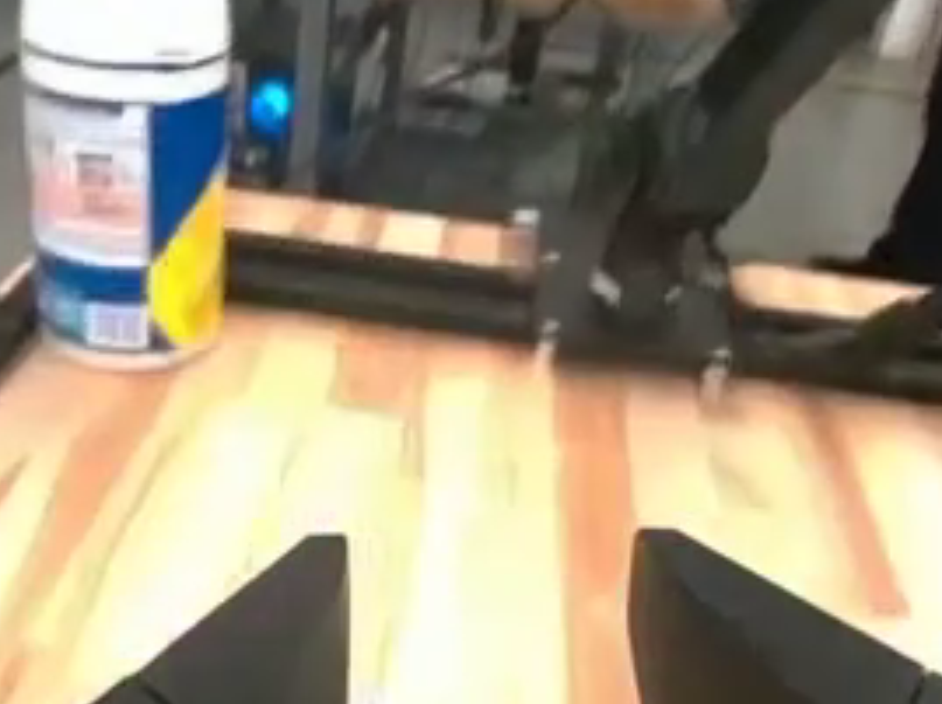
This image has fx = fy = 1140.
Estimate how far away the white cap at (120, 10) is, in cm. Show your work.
Real size ~ 10.5 cm
Opposite edges: (22, 10), (229, 10)
Apparent size = 229 - 22 = 207 px
Distance from the camera = focal length * real size / apparent size = 1140 * 10.5 / 207 = 57.8 cm
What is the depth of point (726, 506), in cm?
60.3
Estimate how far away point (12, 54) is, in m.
3.907
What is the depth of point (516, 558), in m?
0.550
